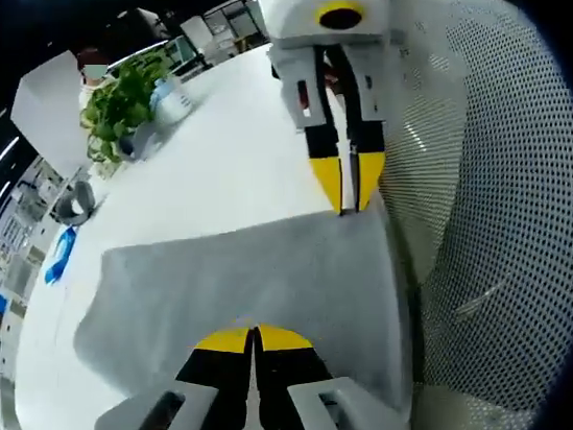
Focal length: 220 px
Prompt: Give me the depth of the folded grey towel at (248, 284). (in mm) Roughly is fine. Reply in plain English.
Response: Roughly 176 mm.

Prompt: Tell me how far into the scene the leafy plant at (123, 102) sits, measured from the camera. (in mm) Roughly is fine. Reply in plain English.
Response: About 442 mm.

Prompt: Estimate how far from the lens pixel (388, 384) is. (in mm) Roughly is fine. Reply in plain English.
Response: About 98 mm from the camera.

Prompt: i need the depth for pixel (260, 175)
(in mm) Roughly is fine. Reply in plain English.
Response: It's 265 mm away.

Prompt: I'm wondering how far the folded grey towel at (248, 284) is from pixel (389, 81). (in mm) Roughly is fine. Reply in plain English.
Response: Around 195 mm, point to point.

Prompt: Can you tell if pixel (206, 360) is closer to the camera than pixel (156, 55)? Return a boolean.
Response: true

